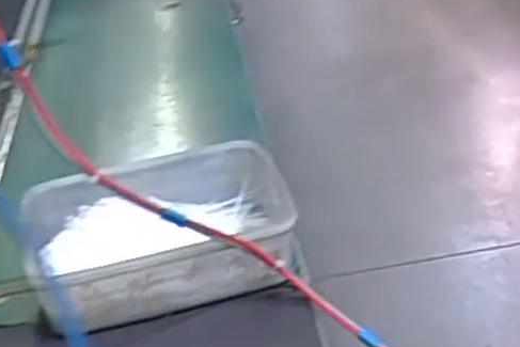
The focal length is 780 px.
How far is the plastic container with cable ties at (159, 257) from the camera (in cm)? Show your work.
Edges: (47, 261), (295, 203)
True span ~ 22.2 cm
Span in the image = sqrt((295 - 47)**2 + (261 - 203)**2) = 255 px
Distance from the camera = focal length * true span / span in the image = 780 * 22.2 / 255 = 67.9 cm
